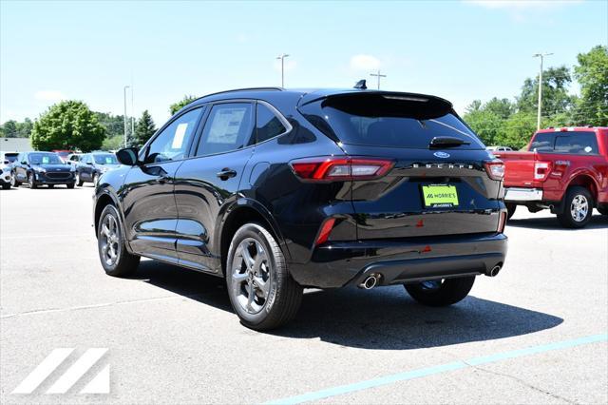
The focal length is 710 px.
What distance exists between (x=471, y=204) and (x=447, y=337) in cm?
101

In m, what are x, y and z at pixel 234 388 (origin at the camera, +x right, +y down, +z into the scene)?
(-0.40, 1.08, 4.09)

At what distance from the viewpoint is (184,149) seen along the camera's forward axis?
257 inches

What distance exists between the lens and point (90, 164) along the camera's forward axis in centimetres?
3547

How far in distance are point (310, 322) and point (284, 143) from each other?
150cm

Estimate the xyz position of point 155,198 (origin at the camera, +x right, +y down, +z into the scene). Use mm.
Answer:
(-1444, -42, 6852)

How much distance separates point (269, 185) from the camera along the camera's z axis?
5129 mm

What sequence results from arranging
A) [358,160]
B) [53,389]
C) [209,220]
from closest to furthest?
[53,389] < [358,160] < [209,220]

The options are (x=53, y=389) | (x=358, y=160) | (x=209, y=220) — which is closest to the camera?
(x=53, y=389)

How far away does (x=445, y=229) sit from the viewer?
16.8ft

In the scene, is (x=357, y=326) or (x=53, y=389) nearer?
(x=53, y=389)

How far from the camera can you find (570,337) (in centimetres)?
534

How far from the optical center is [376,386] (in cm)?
413

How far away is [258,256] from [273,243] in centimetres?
27

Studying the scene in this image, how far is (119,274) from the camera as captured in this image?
25.7ft

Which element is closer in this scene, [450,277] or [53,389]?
[53,389]

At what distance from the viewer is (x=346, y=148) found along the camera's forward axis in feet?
15.9

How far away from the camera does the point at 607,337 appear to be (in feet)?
17.5

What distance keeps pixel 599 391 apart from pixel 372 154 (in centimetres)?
205

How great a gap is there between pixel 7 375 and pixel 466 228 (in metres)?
3.30

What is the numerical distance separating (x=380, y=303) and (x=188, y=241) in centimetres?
184

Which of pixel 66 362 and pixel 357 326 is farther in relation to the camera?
pixel 357 326

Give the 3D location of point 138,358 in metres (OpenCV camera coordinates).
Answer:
(-1.10, 1.03, 4.67)
